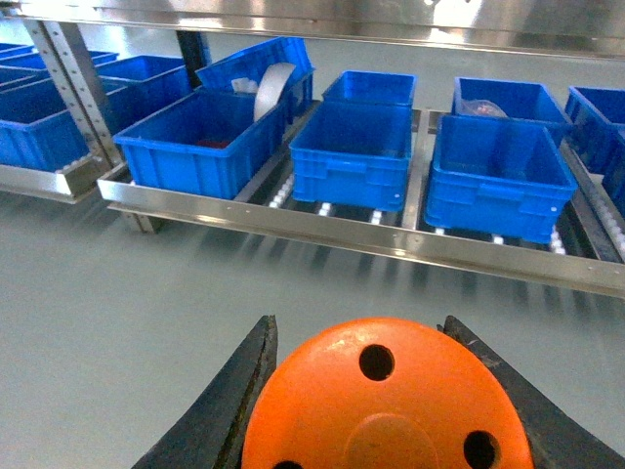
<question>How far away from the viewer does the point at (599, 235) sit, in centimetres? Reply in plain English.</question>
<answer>The point at (599, 235) sits about 101.2 cm away.</answer>
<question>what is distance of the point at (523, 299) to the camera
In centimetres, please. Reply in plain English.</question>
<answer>It's about 129.5 cm away.</answer>
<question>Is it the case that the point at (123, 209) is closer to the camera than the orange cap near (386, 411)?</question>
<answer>no</answer>
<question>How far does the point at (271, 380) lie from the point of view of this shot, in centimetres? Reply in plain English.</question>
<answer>Its depth is about 6.4 cm.</answer>
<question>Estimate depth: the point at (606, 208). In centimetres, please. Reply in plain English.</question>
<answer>Around 115.0 cm.</answer>
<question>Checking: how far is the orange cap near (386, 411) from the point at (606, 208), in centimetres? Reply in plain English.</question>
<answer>The distance is about 138.2 cm.</answer>
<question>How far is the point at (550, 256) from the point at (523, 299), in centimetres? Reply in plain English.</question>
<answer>Approximately 39.4 cm.</answer>
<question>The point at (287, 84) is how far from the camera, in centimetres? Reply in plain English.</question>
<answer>148.2 cm, roughly.</answer>
